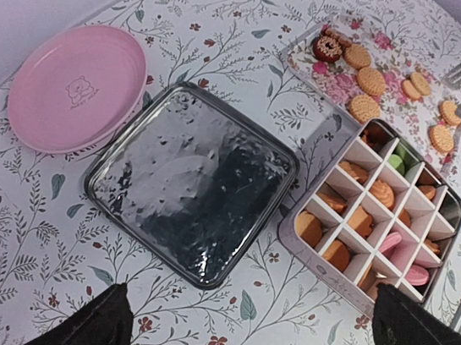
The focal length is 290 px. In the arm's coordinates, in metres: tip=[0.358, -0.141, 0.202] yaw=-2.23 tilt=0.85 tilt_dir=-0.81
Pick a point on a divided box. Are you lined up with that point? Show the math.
Divided box: at (424, 233)
Where the gripper would land if it went straight down: (220, 282)
Error right in the picture ≈ 0.219 m
Error up in the picture ≈ 0.038 m
Picture right, in the arm's axes = (cos(yaw), sin(yaw)) = (cos(-2.23), sin(-2.23)) = (-0.612, -0.790)
Picture up, in the arm's axes = (-sin(yaw), cos(yaw)) = (0.790, -0.612)
Move = error right · picture right + error up · picture up = 0.219 · (-0.612, -0.790) + 0.038 · (0.790, -0.612) = (-0.104, -0.196) m
New position = tip + move = (0.358, -0.141) + (-0.104, -0.196) = (0.254, -0.337) m
Distance to move = √((-0.104)² + (-0.196)²) = 0.222 m
Lined up (within 0.02 m)? 0.222 ≥ 0.02, so no
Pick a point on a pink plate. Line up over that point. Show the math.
Pink plate: at (79, 85)
Where the gripper would land if it went straight down: (220, 282)
Error right in the picture ≈ -0.197 m
Error up in the picture ≈ 0.225 m
Picture right, in the arm's axes = (cos(yaw), sin(yaw)) = (cos(-2.23), sin(-2.23)) = (-0.612, -0.790)
Picture up, in the arm's axes = (-sin(yaw), cos(yaw)) = (0.790, -0.612)
Move = error right · picture right + error up · picture up = -0.197 · (-0.612, -0.790) + 0.225 · (0.790, -0.612) = (0.298, 0.018) m
New position = tip + move = (0.358, -0.141) + (0.298, 0.018) = (0.656, -0.123) m
Distance to move = √(0.298² + 0.018²) = 0.299 m
Lined up already (within 0.02 m)? 0.299 ≥ 0.02, so no
